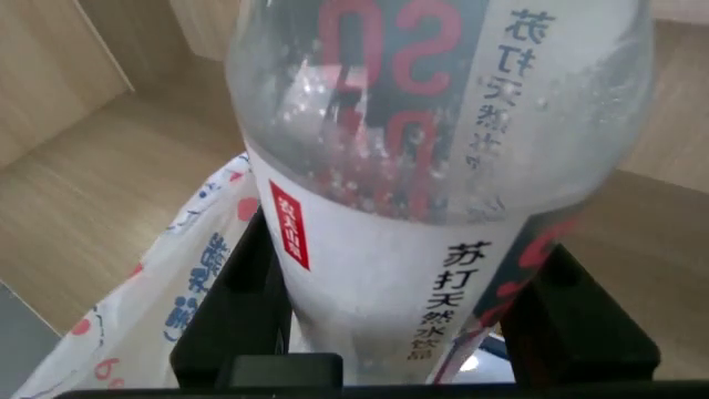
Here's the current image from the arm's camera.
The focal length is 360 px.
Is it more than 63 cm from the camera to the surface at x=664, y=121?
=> No.
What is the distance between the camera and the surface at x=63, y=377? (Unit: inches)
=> 9.3 in.
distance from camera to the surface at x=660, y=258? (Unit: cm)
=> 36.5 cm.
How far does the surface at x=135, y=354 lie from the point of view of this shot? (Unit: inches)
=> 11.0 in.
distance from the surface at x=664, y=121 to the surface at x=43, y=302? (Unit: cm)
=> 70.7 cm.
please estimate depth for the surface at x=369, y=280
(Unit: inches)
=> 2.4 in.
